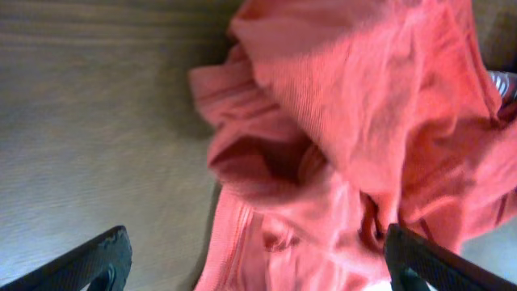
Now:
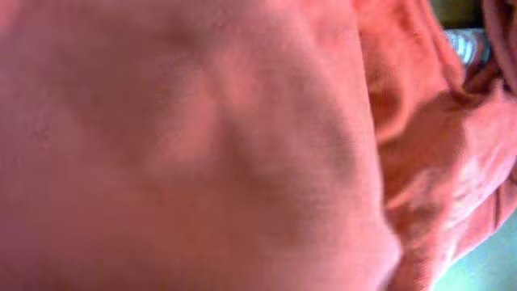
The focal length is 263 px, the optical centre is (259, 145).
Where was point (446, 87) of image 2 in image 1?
[488, 113]
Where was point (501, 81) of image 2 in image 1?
out of view
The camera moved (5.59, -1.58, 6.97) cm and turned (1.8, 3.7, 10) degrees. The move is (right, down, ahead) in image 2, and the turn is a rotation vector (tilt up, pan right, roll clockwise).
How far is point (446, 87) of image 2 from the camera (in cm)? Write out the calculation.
In image 1: (488, 113)
Lens distortion: small
Without the rotation = (488, 113) rotated by (-1.8, -3.7, -10) degrees = (451, 87)
Disparity in x = 451 − 446 = 5 px, too small to triangulate
Depth ≈ 18.1 cm
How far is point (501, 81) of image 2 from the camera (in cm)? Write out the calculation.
In image 1: out of view, so can't triangulate
Depth ≈ 19.1 cm
